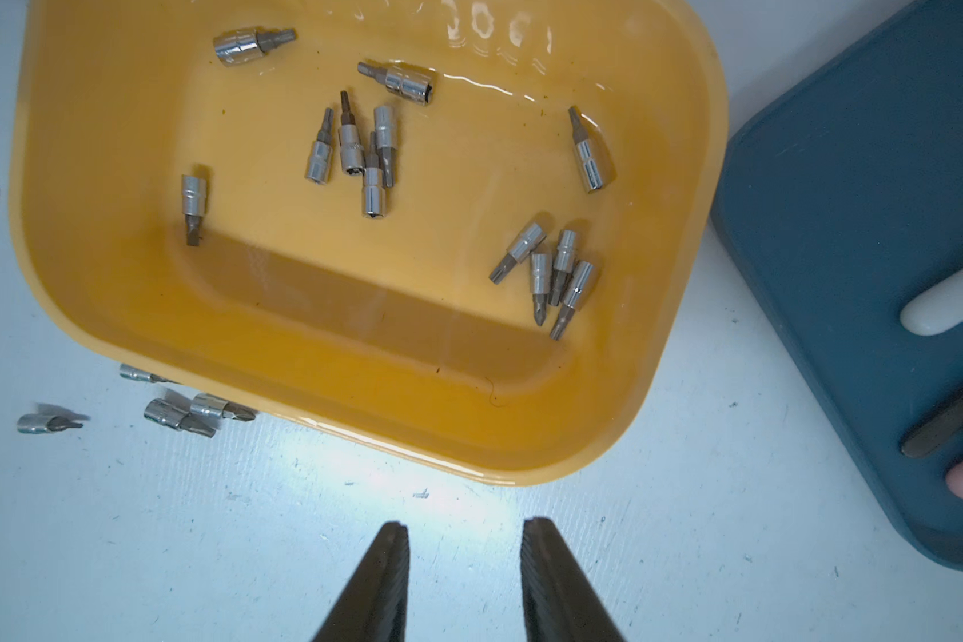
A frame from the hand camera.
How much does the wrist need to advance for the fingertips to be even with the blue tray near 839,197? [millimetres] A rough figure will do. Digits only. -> 121
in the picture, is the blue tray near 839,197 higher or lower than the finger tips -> higher
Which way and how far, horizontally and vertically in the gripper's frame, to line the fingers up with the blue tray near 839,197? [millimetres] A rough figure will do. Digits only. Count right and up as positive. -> (+186, +52)
